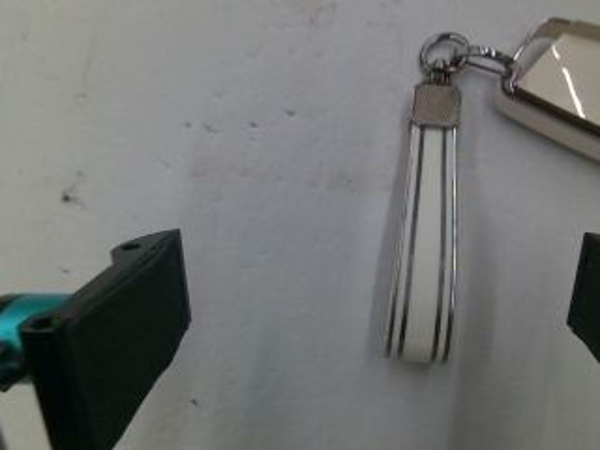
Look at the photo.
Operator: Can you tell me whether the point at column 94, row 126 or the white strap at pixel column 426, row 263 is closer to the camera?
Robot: the white strap at pixel column 426, row 263
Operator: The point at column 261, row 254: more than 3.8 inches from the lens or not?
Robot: yes
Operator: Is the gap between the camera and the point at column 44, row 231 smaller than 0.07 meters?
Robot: no
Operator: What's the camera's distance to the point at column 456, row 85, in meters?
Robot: approx. 0.14 meters
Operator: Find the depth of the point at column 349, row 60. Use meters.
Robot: approx. 0.15 meters
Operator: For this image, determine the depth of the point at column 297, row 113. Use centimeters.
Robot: approx. 15 centimeters
